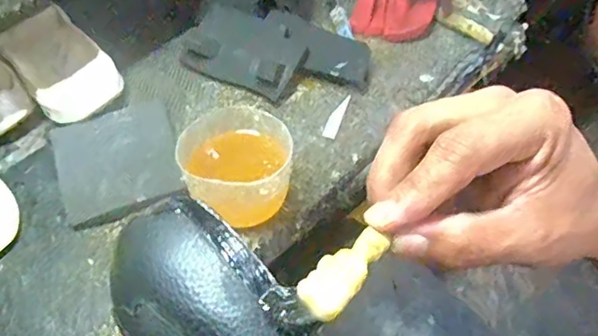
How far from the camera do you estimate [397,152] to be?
9.35 inches

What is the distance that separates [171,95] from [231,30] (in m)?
0.096

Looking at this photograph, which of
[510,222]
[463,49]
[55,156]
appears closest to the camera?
[510,222]

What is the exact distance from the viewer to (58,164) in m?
0.537

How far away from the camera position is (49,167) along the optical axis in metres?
0.537

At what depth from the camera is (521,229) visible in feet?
0.732

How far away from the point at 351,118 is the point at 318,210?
10.9 cm

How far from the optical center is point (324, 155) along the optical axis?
53.9 centimetres

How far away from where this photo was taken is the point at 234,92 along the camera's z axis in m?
0.586

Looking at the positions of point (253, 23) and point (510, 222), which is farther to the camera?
point (253, 23)

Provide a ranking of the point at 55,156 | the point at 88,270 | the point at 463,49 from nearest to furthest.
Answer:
the point at 88,270
the point at 55,156
the point at 463,49

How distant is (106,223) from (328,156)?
22.4cm

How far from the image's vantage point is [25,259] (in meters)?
0.497

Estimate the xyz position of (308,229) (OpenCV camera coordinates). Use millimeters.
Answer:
(9, 59, 516)

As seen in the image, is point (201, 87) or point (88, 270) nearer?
point (88, 270)

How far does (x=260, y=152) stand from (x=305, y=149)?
6.9 centimetres

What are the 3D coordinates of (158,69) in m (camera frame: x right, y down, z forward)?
(-0.161, -0.113, 0.616)

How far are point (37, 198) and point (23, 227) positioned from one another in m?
0.032

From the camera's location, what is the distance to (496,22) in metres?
0.662

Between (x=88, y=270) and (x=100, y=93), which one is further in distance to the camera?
(x=100, y=93)

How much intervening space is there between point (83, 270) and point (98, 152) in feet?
0.392

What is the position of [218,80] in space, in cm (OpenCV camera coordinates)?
(-8.9, -9.7, 59.6)

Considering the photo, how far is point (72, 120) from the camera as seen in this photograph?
21.98 inches
